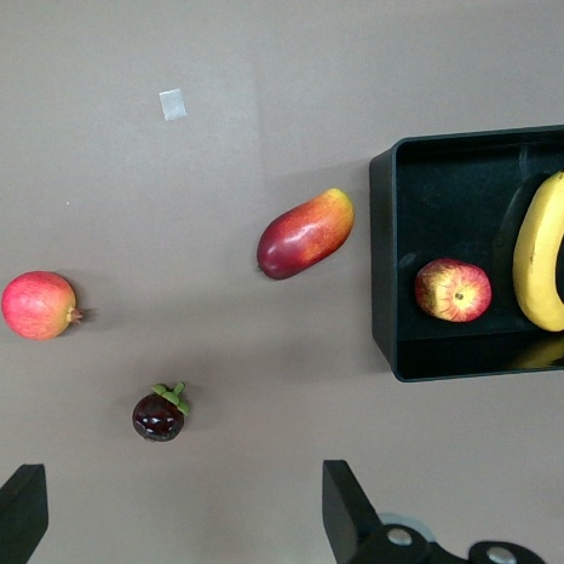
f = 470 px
fingertips to the box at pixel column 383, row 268, forward component along the approach axis only? (Unit: cm)
Answer: 34.4 centimetres
What offset, measured in the gripper's frame, separates the fingertips from the apple? (Unit: cm)
Answer: 26.0 centimetres right, then 3.8 centimetres up, then 33.3 centimetres forward
For alignment with the box, is a rightward move of the end effector required?
Answer: yep
To have my jaws aim straight at the box, which way in my camera view: up or down?
Answer: up
